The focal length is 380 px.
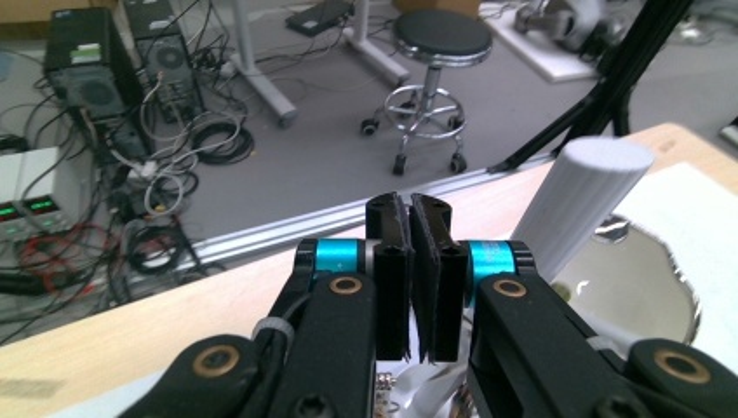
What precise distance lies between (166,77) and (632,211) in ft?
4.738

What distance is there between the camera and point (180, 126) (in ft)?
4.702

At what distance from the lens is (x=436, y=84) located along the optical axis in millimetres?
1340

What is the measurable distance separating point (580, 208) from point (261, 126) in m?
1.515

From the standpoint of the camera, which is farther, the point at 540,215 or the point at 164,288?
the point at 164,288

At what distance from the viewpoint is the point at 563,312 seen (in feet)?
0.232

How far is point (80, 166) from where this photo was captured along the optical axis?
1.282 meters

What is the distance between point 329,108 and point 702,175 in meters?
1.319

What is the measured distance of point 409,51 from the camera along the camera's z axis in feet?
3.659

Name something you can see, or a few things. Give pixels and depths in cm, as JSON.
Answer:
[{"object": "white ribbed post", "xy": [583, 201], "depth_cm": 9.9}]

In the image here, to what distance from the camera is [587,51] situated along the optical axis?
1.979 meters

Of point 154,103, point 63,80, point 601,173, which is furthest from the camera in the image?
point 154,103

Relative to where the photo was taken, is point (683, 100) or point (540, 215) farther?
point (683, 100)

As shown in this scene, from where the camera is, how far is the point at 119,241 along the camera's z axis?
1.078m

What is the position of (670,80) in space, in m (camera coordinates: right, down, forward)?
(1.605, -0.682, 1.994)

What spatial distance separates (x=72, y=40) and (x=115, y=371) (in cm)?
126.9

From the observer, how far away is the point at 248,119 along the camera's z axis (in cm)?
151.5

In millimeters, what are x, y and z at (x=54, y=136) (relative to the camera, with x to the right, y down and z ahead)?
(-1173, -270, 1397)
